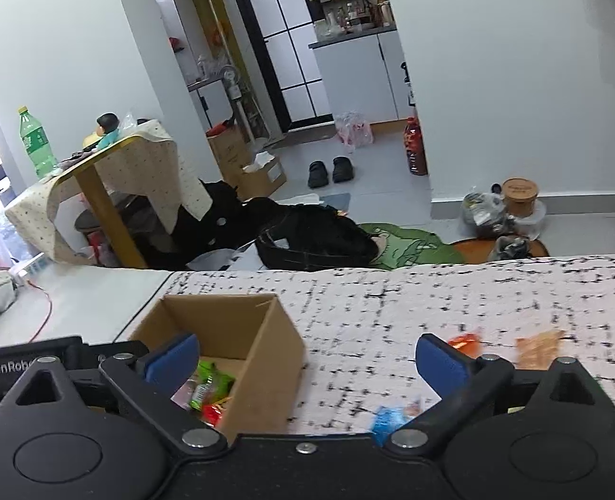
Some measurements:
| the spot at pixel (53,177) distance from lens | 29.9 in |
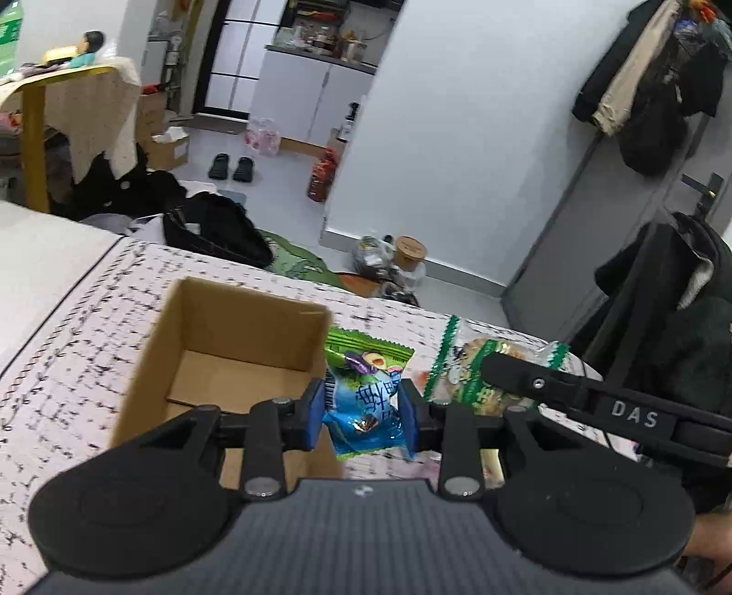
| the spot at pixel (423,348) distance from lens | 18.1 in |
